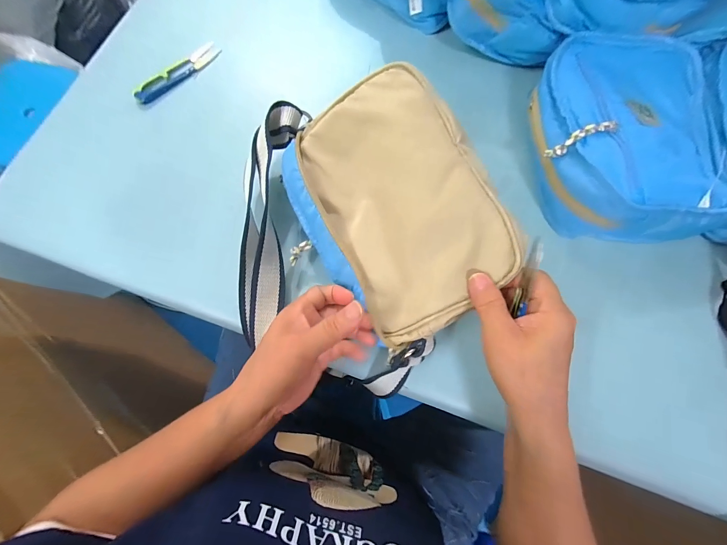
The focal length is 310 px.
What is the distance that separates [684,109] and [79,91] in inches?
27.48

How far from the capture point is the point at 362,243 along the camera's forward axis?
0.278m

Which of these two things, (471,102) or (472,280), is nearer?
(472,280)

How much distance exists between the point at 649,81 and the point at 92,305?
1009mm

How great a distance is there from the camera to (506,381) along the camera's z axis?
213 mm

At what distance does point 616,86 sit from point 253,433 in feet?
1.547

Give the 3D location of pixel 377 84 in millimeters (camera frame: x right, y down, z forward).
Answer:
(12, -161, 263)

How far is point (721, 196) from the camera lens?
0.987ft

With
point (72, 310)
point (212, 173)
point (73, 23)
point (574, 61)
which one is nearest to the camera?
point (574, 61)

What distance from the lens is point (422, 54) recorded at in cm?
41.3

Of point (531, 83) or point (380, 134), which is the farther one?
point (531, 83)

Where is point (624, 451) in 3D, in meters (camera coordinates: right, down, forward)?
(0.265, 0.182, 0.312)

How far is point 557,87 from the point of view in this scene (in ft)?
1.089

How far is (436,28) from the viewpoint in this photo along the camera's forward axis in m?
0.412

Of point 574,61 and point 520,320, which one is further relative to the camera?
point 574,61

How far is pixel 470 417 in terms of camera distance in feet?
0.964

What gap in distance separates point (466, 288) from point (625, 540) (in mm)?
683

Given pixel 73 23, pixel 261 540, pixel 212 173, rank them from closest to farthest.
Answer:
pixel 261 540 → pixel 212 173 → pixel 73 23

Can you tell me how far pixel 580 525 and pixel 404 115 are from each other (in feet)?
1.129

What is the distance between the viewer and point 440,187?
246 mm

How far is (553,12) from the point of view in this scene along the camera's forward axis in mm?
339

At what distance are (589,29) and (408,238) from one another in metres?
0.333

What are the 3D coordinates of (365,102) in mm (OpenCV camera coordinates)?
(2, -149, 269)
